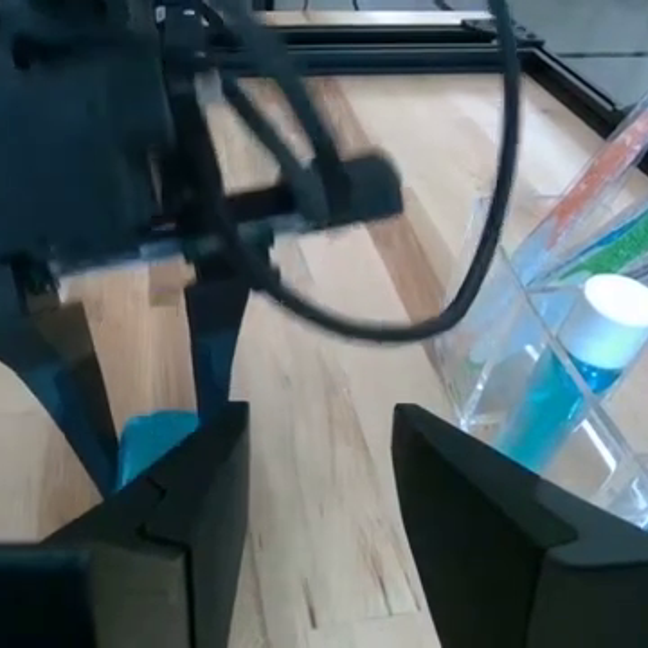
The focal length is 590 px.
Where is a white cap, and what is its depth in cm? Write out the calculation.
Position in the image: (616, 314)
Edges: (591, 364), (632, 280)
Apparent size = √((632 − 591)² + (364 − 280)²) = 93 px
True size ≈ 2.8 cm
Depth = focal length × true size ÷ apparent size = 590 × 2.8 ÷ 93 = 17.8 cm
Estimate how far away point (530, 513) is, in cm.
6.5
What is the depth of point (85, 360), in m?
0.198
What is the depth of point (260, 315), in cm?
29.9
